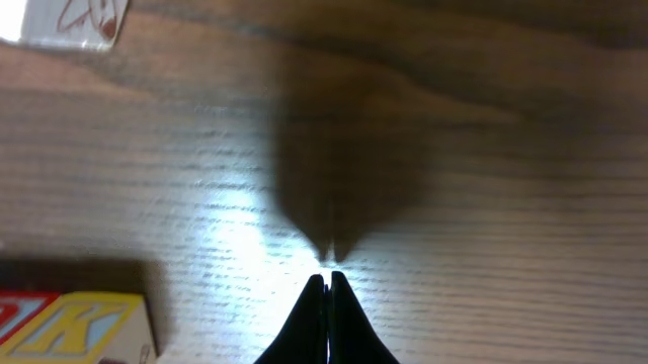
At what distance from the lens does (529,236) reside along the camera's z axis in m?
0.098

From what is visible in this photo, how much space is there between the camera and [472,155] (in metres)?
0.091

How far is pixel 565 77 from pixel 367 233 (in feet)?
0.220

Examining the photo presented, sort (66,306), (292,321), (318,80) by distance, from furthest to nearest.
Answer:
(66,306) → (318,80) → (292,321)

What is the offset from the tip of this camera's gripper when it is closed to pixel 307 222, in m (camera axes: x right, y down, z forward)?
(-0.004, -0.022, 0.006)

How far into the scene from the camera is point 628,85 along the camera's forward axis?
83 millimetres

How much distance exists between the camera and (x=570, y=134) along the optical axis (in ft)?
0.289

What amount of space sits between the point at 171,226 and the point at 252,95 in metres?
0.050

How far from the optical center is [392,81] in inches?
3.39

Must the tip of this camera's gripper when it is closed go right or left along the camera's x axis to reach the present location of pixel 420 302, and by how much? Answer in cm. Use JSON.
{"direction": "right", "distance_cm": 3.3}

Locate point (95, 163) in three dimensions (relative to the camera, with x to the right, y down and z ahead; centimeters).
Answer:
(-6.8, -0.5, 9.8)

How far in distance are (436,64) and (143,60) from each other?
0.255 feet

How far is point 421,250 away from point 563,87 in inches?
2.30

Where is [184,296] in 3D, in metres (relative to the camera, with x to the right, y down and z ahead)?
(-0.047, 0.040, 0.113)

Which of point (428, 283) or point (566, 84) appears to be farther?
point (428, 283)

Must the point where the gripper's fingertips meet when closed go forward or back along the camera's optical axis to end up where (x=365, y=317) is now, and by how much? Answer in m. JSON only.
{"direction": "back", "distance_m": 0.027}

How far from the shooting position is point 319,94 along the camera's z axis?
8.8 cm

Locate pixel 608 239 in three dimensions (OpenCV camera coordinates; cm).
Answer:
(8.6, 1.7, 9.7)

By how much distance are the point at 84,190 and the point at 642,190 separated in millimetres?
164

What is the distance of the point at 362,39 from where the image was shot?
0.083m

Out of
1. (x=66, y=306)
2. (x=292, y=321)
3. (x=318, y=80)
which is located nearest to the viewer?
(x=292, y=321)

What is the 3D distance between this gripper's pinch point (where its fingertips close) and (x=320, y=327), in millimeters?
27

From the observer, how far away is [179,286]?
0.111 meters

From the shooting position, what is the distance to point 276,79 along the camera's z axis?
0.287 ft

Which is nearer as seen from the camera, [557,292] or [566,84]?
[566,84]

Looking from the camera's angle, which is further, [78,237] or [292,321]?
[78,237]

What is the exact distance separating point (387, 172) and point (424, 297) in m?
0.046
